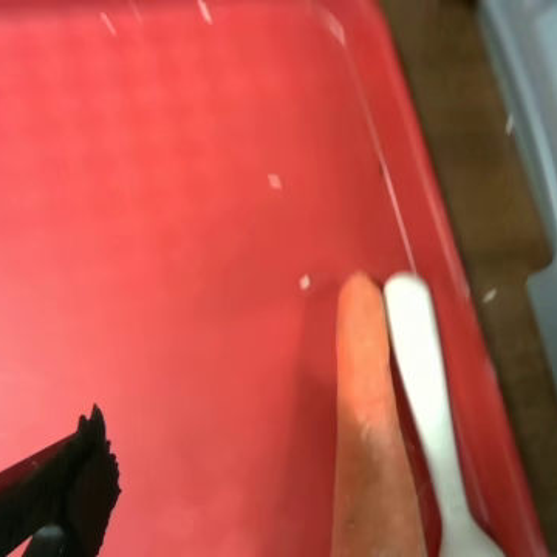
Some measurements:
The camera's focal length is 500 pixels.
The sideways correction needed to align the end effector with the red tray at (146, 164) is 3.2 in to the left.
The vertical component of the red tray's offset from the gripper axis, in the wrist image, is 1.0 in up.
